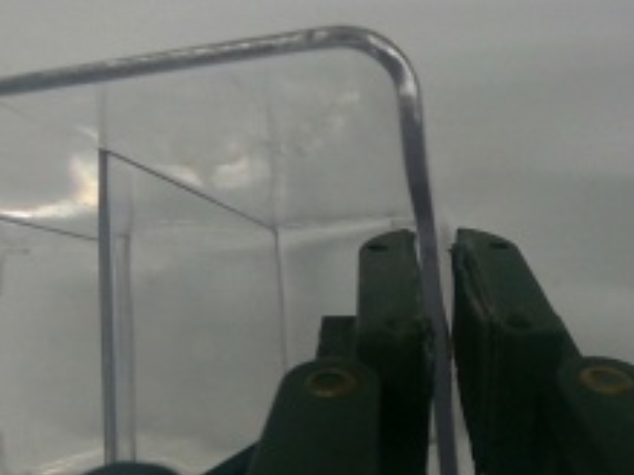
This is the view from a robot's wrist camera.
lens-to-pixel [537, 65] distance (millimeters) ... 154
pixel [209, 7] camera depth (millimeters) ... 200
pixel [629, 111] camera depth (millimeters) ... 143
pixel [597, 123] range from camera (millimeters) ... 146
